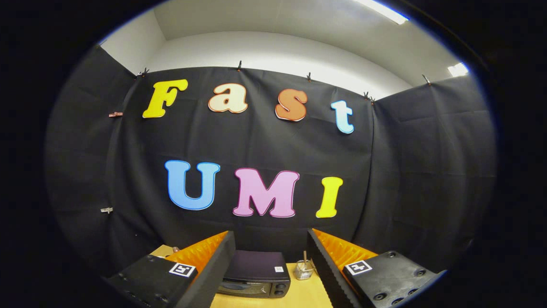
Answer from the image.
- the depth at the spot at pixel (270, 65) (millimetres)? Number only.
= 904
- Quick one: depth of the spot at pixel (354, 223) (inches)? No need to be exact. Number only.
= 34
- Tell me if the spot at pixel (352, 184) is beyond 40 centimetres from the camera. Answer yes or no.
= Yes.
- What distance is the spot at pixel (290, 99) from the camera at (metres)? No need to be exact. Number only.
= 0.85
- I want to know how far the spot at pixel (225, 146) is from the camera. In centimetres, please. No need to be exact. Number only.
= 77
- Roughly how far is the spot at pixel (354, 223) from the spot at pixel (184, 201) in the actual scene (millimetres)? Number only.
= 1106
